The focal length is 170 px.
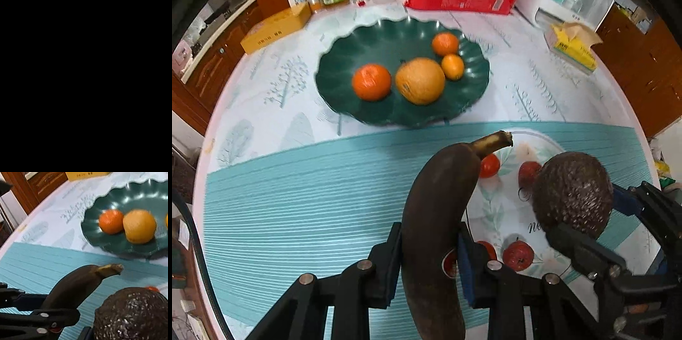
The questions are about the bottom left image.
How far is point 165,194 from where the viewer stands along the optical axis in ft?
1.083

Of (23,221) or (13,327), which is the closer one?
(13,327)

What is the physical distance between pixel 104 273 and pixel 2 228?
1.335 metres

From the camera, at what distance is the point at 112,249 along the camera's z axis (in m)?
0.258

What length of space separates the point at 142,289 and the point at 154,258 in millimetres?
146

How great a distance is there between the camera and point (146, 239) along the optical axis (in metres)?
0.244

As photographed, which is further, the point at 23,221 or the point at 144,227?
the point at 23,221

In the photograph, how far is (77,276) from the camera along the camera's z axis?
0.537 ft

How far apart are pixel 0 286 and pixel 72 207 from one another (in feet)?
1.104

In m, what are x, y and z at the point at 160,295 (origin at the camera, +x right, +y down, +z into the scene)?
(0.051, 0.026, 0.106)

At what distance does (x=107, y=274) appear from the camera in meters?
0.161

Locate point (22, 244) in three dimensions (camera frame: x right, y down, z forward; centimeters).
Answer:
(-17.1, -3.7, 45.3)

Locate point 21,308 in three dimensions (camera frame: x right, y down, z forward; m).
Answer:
(-0.070, 0.051, 0.170)

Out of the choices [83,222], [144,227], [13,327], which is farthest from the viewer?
[83,222]

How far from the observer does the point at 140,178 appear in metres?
0.445

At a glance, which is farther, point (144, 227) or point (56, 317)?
point (144, 227)

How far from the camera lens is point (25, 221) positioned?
0.559m

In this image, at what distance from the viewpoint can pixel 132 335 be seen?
8.9cm

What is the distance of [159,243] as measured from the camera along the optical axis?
24.6 cm

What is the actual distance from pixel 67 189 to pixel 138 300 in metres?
0.570

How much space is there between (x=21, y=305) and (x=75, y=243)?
196 millimetres

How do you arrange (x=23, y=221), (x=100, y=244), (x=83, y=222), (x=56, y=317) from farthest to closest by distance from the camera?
(x=23, y=221)
(x=83, y=222)
(x=100, y=244)
(x=56, y=317)

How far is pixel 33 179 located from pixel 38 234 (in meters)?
1.079
